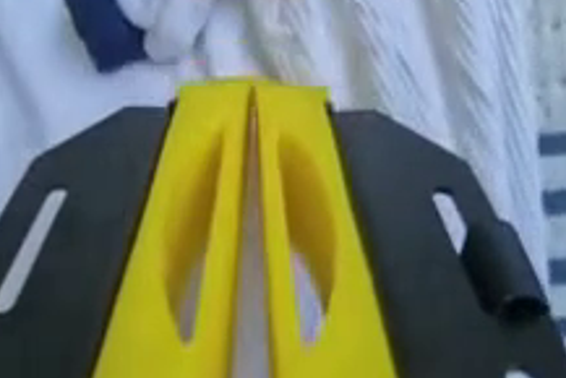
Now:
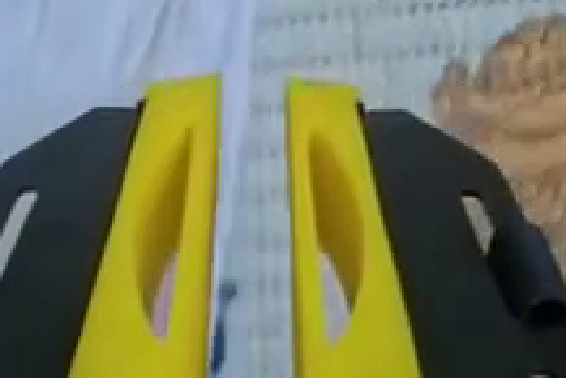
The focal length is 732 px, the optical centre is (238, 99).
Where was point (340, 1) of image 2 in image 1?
out of view
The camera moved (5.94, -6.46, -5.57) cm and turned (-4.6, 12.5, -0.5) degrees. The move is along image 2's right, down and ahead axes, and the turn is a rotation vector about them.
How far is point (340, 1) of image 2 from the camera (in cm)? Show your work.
In image 1: out of view, so can't triangulate
Estimated depth ≈ 22.3 cm
